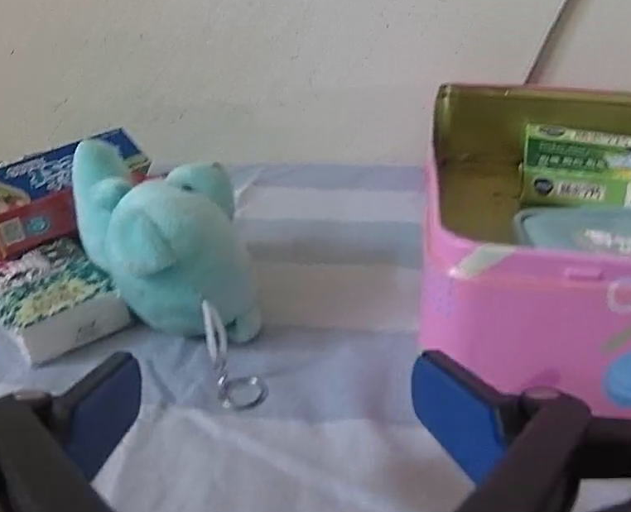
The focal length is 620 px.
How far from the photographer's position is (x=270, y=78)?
47.5 cm

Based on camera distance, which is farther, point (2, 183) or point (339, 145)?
point (339, 145)

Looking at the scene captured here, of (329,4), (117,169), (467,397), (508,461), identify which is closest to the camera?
(508,461)

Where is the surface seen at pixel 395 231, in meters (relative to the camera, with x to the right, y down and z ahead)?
(0.048, -0.015, 0.367)

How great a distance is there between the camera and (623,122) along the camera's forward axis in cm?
43.3

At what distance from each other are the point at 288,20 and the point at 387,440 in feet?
1.15

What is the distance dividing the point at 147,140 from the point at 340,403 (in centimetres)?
35.3

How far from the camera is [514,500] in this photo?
6.7cm

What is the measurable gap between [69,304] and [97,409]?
159 millimetres

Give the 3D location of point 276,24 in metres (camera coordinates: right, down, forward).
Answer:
(-0.029, -0.180, 0.454)

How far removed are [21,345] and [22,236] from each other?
0.250 feet

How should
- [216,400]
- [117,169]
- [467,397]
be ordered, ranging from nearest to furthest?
[467,397] < [216,400] < [117,169]

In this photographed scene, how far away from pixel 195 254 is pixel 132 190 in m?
0.04

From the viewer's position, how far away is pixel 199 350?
260 millimetres

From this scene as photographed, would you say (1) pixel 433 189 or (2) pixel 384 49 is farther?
(2) pixel 384 49

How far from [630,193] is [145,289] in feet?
1.02

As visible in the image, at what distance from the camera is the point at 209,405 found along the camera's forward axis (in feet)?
0.75

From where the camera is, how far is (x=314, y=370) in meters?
0.25

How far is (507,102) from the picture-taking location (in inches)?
17.63

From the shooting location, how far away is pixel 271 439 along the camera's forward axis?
0.21 metres

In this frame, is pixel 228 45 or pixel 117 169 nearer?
pixel 117 169

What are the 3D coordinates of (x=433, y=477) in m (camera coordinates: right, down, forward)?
(0.039, 0.073, 0.192)

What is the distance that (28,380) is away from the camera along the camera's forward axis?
9.37 inches
